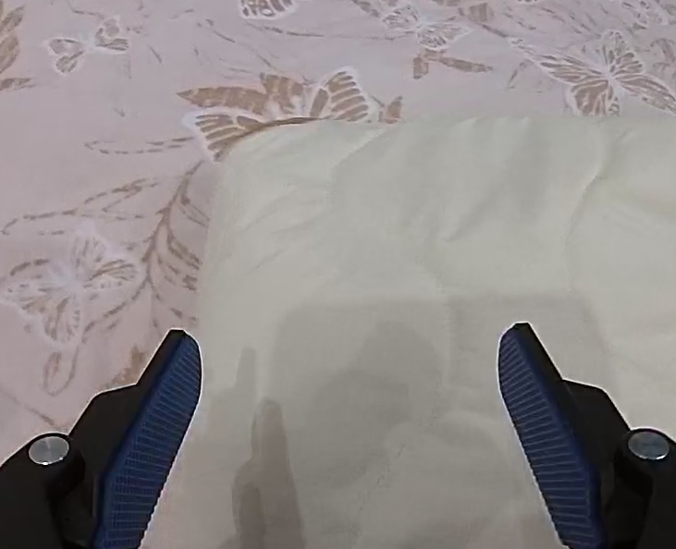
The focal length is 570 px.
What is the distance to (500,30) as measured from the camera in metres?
0.45

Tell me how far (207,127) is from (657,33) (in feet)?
1.56

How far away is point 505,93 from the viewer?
0.40 metres

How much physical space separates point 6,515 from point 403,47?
41.9 centimetres

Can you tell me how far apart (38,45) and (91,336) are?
243mm

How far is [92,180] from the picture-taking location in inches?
12.10

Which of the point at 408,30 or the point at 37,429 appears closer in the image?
the point at 37,429

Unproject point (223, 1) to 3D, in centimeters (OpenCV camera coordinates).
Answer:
(-9.4, -21.7, 41.4)

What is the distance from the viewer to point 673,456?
0.238ft

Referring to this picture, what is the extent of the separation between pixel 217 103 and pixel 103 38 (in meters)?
0.12

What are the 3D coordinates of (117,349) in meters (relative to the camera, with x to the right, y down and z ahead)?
(-0.105, 0.039, 0.259)

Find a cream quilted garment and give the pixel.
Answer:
[531,287]

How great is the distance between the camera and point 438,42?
1.386 feet

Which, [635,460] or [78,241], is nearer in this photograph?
[635,460]

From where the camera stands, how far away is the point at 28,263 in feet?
0.90

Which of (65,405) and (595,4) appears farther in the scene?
(595,4)

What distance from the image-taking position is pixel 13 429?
22.7 cm

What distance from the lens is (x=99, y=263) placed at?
0.28 m
